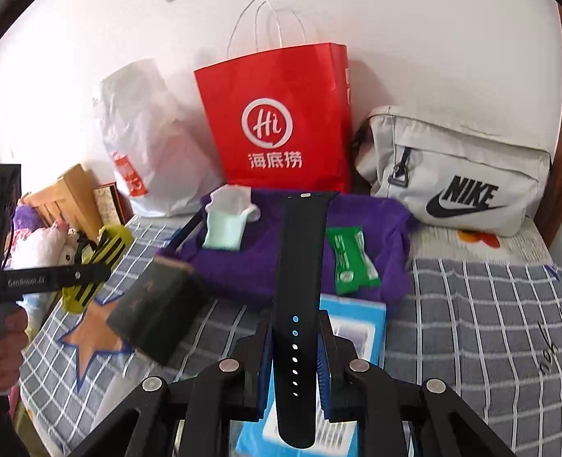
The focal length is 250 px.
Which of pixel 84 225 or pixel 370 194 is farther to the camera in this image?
pixel 84 225

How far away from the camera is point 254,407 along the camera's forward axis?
5.6 centimetres

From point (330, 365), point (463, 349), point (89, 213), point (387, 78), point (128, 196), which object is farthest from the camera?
point (89, 213)

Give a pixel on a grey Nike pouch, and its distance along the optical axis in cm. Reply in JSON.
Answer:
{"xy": [457, 175], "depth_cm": 29.3}

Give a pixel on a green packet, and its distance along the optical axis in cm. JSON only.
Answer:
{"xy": [351, 261], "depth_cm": 31.3}

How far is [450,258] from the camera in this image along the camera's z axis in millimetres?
297

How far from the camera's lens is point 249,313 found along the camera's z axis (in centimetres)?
29.0

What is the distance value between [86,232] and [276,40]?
0.999m

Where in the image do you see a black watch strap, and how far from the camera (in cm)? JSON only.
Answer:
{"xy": [299, 285], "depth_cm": 9.7}

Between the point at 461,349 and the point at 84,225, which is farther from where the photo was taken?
the point at 84,225

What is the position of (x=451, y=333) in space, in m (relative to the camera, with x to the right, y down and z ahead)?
(0.186, 0.110, 0.212)

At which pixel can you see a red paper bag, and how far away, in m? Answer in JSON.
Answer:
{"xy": [280, 116], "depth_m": 0.358}

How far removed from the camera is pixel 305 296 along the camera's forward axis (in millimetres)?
95

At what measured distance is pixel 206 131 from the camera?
0.537m

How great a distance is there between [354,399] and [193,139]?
1.660ft

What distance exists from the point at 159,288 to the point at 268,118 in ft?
0.939

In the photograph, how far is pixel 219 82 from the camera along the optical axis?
34.9cm

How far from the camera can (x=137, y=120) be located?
353 millimetres

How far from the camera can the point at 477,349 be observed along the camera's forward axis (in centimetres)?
18.8

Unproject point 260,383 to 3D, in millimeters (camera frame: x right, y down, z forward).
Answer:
(-7, 46, 65)

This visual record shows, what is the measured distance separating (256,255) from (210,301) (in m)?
0.094
